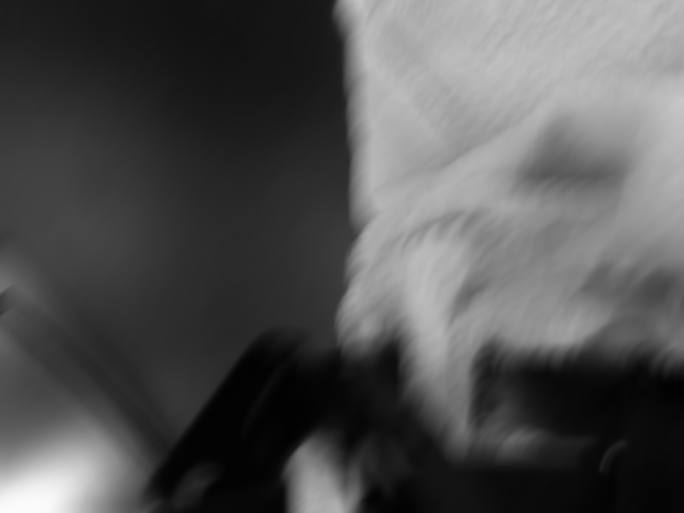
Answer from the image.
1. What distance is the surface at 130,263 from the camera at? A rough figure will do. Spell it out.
two hundred forty-three millimetres
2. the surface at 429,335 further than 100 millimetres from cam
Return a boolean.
true
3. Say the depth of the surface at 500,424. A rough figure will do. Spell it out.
one hundred thirty-three millimetres
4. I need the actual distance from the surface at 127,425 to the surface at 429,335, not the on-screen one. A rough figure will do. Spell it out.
two hundred thirty-three millimetres
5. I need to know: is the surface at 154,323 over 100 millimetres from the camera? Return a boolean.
true
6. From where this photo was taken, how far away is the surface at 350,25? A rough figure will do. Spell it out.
one hundred forty-seven millimetres
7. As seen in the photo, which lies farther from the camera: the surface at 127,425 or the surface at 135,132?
the surface at 127,425
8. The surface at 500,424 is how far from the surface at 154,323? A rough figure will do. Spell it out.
one hundred seventy-seven millimetres
